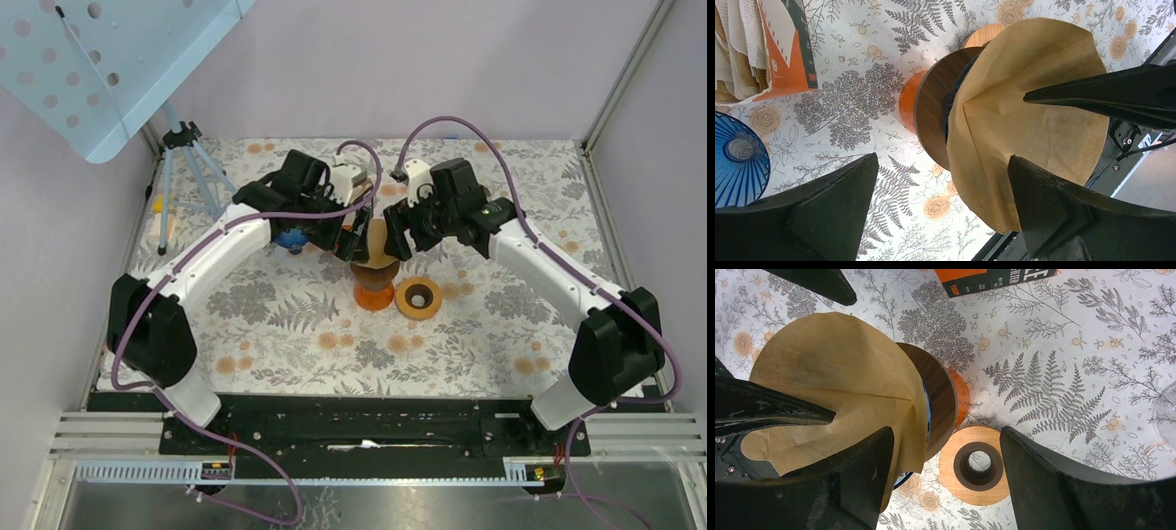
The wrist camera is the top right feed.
From the tips of the fingers, how far is it to the blue ribbed vessel @ <739, 157>? about 246 mm
How much does the wrist need to advance for the fingertips to be even with the orange filter box @ <786, 60>? about 74 mm
how far left-right is the orange filter box @ <786, 60> relative to the hand left: 120 mm
